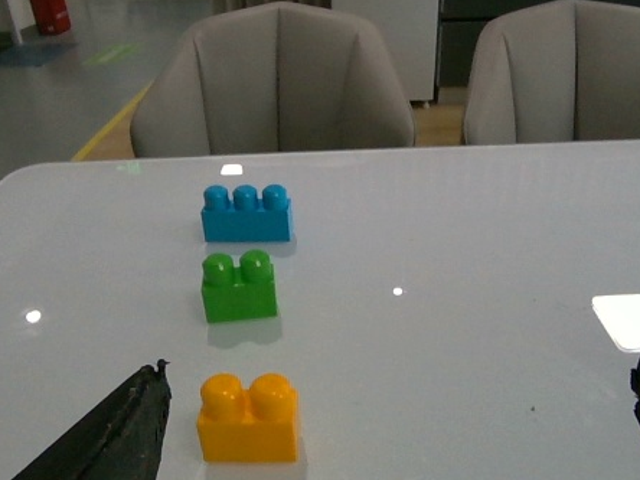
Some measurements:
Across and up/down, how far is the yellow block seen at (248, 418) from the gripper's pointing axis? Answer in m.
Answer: It's 0.063 meters to the left and 0.220 meters down.
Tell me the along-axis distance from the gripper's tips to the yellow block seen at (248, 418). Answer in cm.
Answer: About 18.6 centimeters along the axis.
